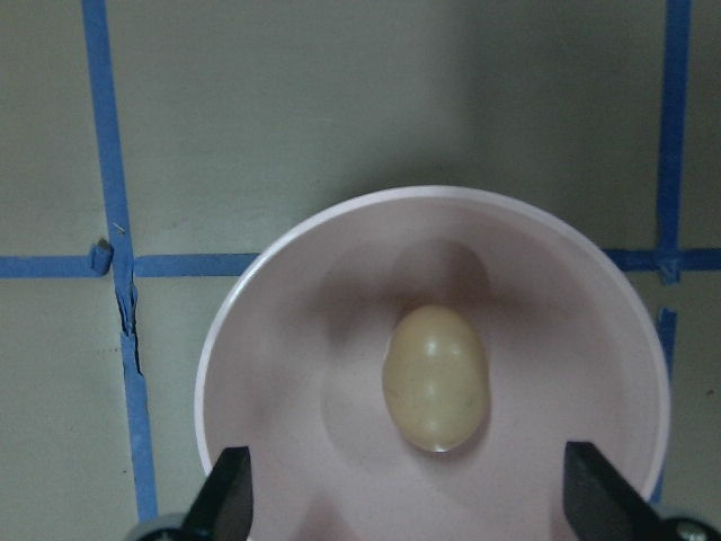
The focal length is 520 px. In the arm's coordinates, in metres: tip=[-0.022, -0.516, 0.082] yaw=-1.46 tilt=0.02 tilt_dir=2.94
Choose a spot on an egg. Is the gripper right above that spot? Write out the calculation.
Egg: pixel (436, 393)
Where the gripper would land: (397, 409)
Gap right in the picture: about 0.014 m
Gap up in the picture: about 0.008 m
Picture right, in the arm's axes = (cos(yaw), sin(yaw)) = (cos(-1.46), sin(-1.46)) = (0.111, -0.994)
Picture up, in the arm's axes = (-sin(yaw), cos(yaw)) = (0.994, 0.111)
Move = gap right * picture right + gap up * picture up = 0.014 * (0.111, -0.994) + 0.008 * (0.994, 0.111) = (0.010, -0.013) m
New position = tip + move = (-0.022, -0.516) + (0.010, -0.013) = (-0.012, -0.529) m
Length of the move = sqrt(0.010^2 + (-0.013)^2) = 0.016 m
Lined up (within 0.02 m)? 0.016 < 0.02, so yes
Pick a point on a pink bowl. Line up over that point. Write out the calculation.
Pink bowl: pixel (288, 382)
Where the gripper would land: (397, 409)
Gap right in the picture: about -0.044 m
Gap up in the picture: about 0.006 m
Picture right, in the arm's axes = (cos(yaw), sin(yaw)) = (cos(-1.46), sin(-1.46)) = (0.111, -0.994)
Picture up, in the arm's axes = (-sin(yaw), cos(yaw)) = (0.994, 0.111)
Move = gap right * picture right + gap up * picture up = -0.044 * (0.111, -0.994) + 0.006 * (0.994, 0.111) = (0.001, 0.044) m
New position = tip + move = (-0.022, -0.516) + (0.001, 0.044) = (-0.021, -0.472) m
Length of the move = sqrt(0.001^2 + 0.044^2) = 0.044 m
Lined up before the move (within 0.02 m)? 0.044 >= 0.02, so no
